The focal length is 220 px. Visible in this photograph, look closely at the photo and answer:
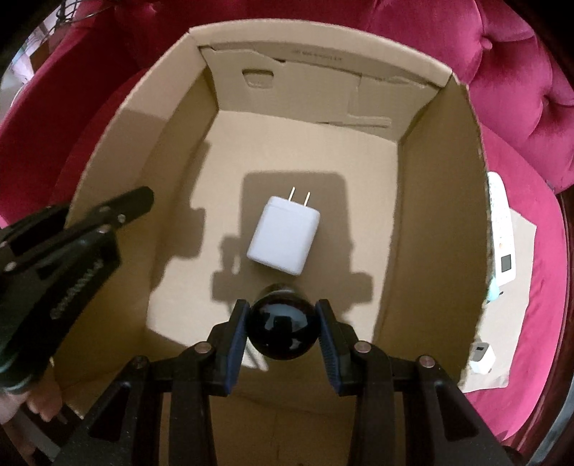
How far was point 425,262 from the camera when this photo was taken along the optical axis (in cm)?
12.5

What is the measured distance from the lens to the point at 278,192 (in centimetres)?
18.9

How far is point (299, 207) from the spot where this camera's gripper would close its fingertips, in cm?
7.3

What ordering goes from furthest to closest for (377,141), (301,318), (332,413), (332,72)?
(377,141) > (332,413) > (332,72) > (301,318)

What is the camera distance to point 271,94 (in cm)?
17.5

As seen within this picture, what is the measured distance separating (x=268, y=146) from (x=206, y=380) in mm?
198

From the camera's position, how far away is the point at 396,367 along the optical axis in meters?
0.066

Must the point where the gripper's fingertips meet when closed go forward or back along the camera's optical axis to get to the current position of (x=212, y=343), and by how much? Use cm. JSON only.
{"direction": "back", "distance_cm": 5.2}

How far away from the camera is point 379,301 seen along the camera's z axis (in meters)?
0.171

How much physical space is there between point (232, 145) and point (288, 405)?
25.1 centimetres

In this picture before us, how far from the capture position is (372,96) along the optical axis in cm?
14.5

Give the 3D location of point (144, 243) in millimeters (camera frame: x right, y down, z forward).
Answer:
(-111, -4, 153)

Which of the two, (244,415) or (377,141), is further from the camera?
(377,141)

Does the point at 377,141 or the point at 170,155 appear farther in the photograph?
the point at 377,141

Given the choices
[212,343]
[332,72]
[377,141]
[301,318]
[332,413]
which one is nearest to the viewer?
[212,343]

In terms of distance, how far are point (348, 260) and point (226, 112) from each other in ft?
0.663

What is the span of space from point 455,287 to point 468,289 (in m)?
0.011

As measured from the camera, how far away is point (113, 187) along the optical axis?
4.06 inches

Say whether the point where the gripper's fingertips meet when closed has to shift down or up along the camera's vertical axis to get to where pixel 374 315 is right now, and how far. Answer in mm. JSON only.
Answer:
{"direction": "down", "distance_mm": 20}

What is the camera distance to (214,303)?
17.6 centimetres

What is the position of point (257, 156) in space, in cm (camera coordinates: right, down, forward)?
(-2.4, -8.7, 19.6)

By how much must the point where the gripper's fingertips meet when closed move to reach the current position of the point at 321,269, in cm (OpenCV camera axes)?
(3.0, -2.0, 4.8)

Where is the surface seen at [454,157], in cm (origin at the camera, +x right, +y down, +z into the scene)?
(10.8, -5.7, 9.9)

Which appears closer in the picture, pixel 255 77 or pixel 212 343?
pixel 212 343

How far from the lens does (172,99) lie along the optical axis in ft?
0.405

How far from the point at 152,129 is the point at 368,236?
190mm

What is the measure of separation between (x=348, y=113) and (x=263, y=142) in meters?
0.088
